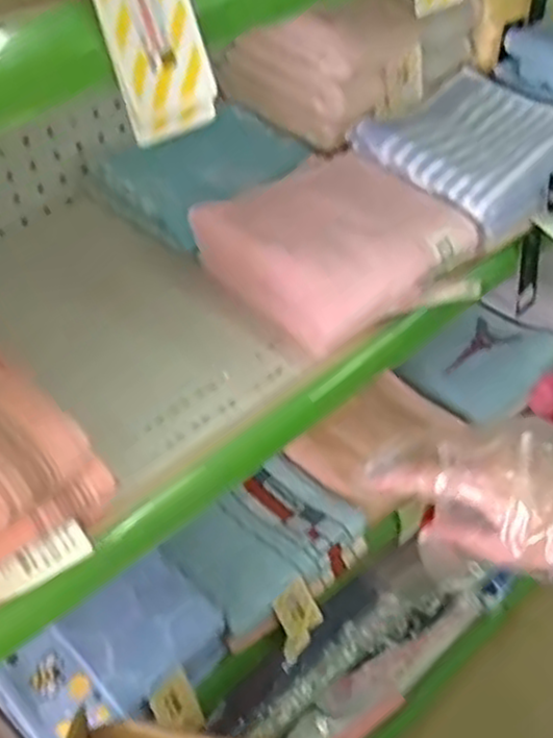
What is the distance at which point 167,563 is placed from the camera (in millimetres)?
792

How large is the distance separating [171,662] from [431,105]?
605mm

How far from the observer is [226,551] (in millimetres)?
838

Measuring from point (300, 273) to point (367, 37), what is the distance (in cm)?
27.5

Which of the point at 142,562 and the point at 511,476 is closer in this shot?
the point at 511,476

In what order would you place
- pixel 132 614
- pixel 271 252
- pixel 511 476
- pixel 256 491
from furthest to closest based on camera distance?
pixel 256 491 → pixel 132 614 → pixel 271 252 → pixel 511 476

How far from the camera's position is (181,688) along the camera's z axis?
28.89 inches

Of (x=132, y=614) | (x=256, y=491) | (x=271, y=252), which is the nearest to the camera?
(x=271, y=252)

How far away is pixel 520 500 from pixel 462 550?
5.5cm

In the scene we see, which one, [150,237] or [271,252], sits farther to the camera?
[150,237]

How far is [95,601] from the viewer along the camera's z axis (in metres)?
0.756

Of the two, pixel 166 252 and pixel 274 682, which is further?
pixel 274 682

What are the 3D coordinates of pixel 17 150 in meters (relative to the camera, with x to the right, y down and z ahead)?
(-0.243, -0.205, 0.793)

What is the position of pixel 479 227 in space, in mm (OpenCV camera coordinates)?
(180, -124, 702)

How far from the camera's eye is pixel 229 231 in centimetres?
66.8

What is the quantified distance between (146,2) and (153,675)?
56.6 centimetres

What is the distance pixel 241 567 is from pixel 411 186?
415 mm

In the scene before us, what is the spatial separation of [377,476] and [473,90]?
1.668 ft

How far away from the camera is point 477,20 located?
0.856 m

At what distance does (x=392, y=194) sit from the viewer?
72.5cm

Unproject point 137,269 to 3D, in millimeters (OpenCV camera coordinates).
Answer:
(-127, -91, 761)

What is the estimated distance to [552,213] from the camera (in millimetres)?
744

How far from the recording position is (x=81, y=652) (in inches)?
28.37
